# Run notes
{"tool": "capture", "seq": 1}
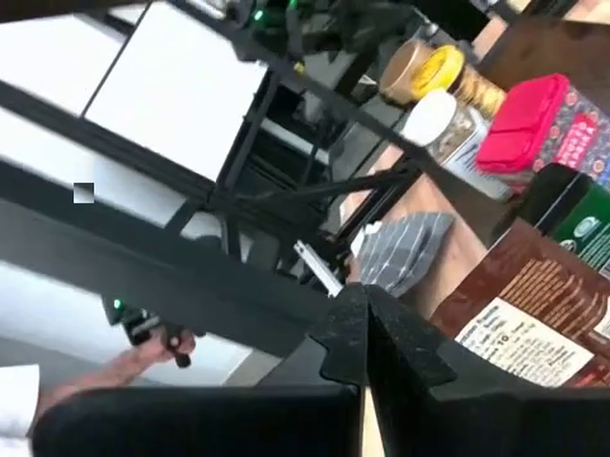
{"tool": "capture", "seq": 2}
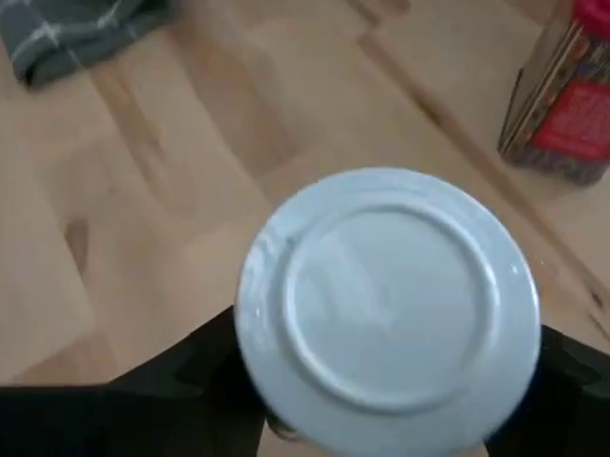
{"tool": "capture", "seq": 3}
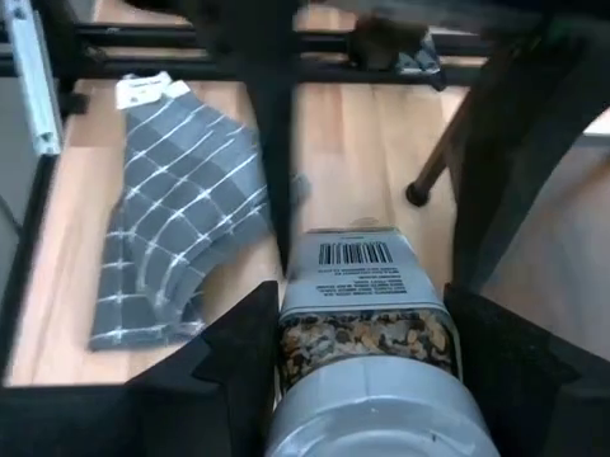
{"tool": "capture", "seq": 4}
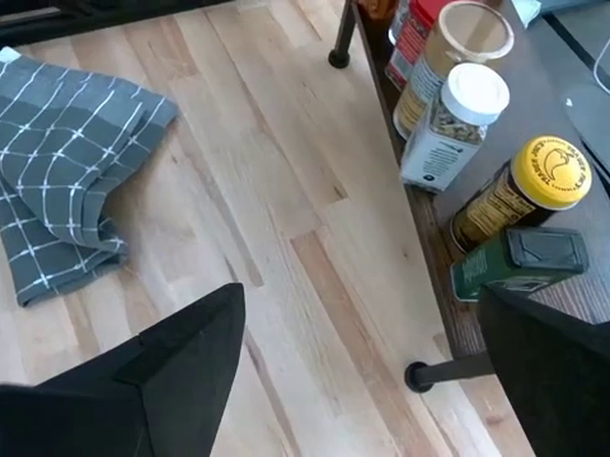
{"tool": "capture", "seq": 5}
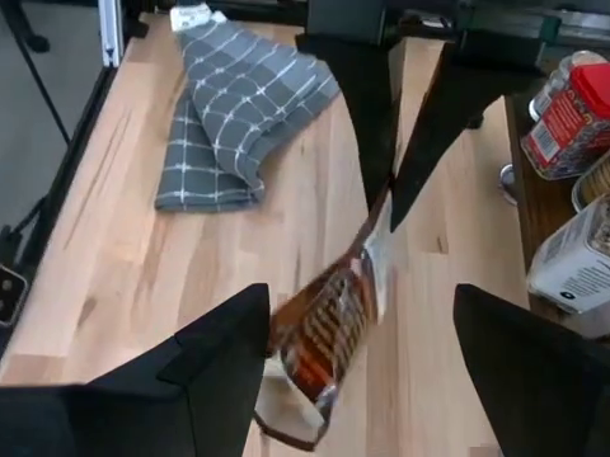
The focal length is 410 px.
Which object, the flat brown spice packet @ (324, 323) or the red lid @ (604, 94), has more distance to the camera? the red lid
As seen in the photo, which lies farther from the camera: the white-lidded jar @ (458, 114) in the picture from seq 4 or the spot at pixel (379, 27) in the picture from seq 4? the spot at pixel (379, 27) in the picture from seq 4
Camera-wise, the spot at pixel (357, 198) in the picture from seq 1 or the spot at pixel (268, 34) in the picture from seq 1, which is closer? the spot at pixel (268, 34) in the picture from seq 1
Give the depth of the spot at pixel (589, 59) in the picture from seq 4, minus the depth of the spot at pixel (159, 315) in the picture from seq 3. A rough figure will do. 1.52 m
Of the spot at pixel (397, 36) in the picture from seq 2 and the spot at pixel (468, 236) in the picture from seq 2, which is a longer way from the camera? the spot at pixel (397, 36) in the picture from seq 2
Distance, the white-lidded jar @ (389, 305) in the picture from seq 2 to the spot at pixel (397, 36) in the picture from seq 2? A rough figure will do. roughly 0.20 m
